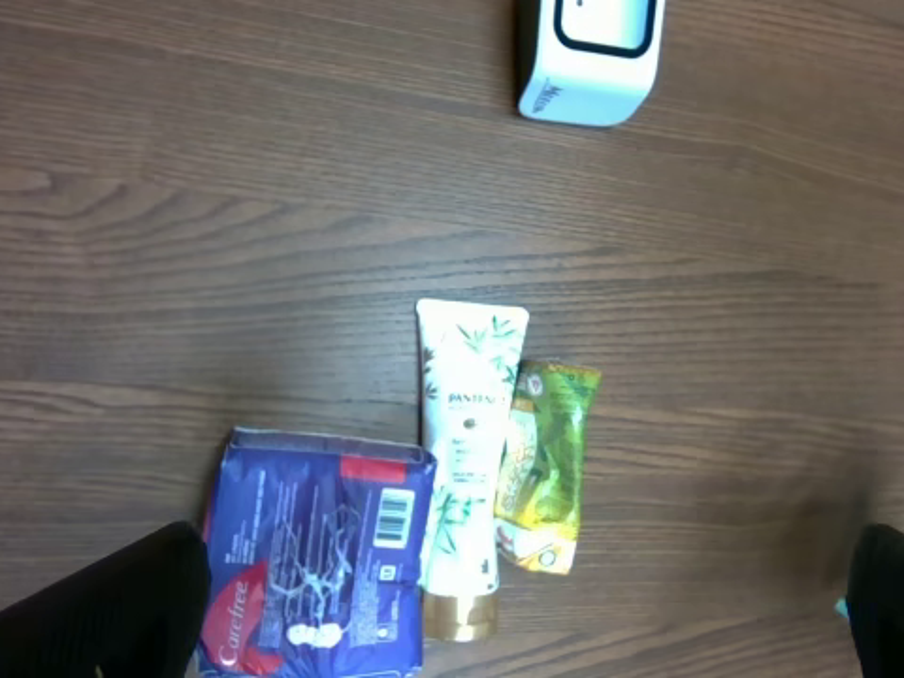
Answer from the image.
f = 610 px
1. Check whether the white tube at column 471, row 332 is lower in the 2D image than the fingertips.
No
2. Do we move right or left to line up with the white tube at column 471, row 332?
Left
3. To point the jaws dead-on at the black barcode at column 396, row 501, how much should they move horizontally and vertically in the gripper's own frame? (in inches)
Left by 2.8 in; down by 6.5 in
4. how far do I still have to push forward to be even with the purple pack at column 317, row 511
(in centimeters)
Around 18.9 cm
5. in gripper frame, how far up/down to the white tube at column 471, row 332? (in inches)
Down by 4.1 in
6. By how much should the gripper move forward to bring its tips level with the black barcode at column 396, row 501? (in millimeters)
Around 204 mm
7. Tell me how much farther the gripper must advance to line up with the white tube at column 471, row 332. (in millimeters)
Around 302 mm
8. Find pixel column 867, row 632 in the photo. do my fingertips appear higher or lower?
Higher
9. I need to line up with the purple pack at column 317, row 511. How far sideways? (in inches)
Left by 4.4 in
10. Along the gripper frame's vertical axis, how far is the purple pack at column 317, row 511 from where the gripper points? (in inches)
Down by 6.3 in
